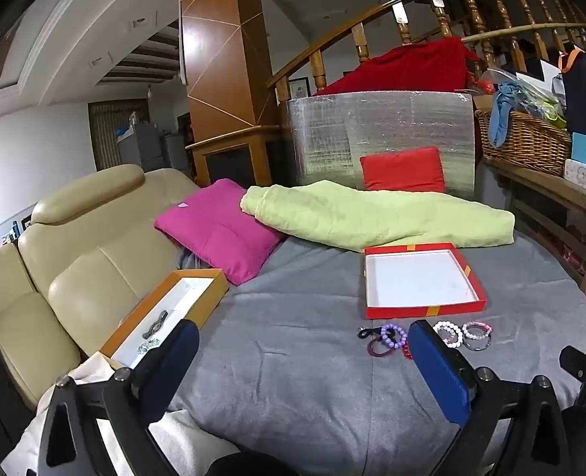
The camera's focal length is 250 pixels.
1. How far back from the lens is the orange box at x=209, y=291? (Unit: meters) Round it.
It's roughly 0.58 meters from the lens.
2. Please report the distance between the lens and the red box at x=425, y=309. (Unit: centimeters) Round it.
Looks like 42 centimeters.
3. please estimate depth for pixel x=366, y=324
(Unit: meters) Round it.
Its depth is about 0.45 meters.
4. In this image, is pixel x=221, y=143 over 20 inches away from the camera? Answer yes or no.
Yes
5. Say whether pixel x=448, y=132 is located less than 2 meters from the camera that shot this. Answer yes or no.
Yes
